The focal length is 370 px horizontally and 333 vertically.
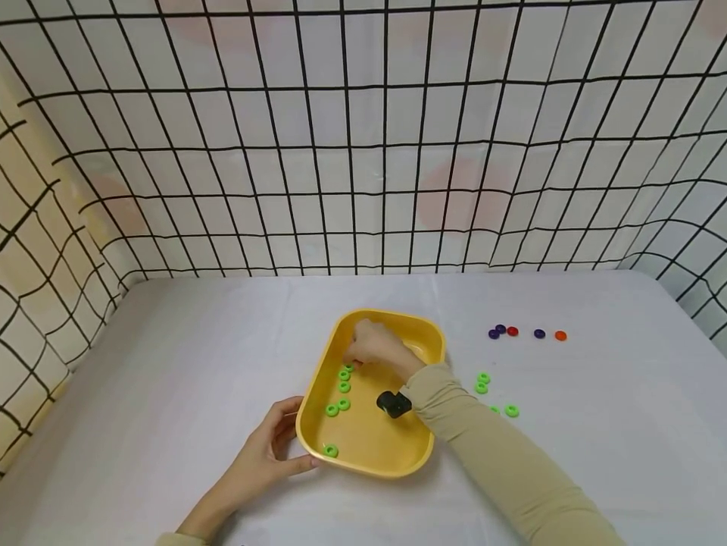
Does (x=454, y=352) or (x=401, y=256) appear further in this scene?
(x=401, y=256)

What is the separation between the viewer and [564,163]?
54.8 cm

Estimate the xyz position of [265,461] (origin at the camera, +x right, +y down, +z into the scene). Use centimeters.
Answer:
(-10.9, 23.4, 40.6)

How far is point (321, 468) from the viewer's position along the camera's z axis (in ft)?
1.420

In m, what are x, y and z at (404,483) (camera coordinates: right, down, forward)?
(0.048, 0.274, 0.428)

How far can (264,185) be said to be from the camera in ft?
1.890

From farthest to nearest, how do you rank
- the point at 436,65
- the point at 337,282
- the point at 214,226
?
the point at 337,282 → the point at 214,226 → the point at 436,65

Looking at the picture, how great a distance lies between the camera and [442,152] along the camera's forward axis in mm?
548

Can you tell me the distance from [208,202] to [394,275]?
14.23 inches

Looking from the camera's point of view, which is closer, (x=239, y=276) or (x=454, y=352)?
(x=454, y=352)

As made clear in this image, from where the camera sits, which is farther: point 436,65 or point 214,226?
point 214,226

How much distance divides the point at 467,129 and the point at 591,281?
0.407m

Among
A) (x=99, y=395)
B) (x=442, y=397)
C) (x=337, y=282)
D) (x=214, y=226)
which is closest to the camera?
(x=442, y=397)

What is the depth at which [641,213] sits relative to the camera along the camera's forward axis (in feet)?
2.042

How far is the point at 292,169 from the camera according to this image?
559mm

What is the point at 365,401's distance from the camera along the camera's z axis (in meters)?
0.511

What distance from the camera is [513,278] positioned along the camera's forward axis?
696 mm

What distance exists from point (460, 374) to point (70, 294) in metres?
0.580

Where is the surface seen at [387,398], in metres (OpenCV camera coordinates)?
(0.030, 0.177, 0.465)

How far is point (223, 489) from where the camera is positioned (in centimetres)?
39.0

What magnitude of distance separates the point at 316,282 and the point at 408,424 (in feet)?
1.092

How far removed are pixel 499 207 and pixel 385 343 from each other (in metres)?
0.324

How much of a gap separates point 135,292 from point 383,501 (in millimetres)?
583
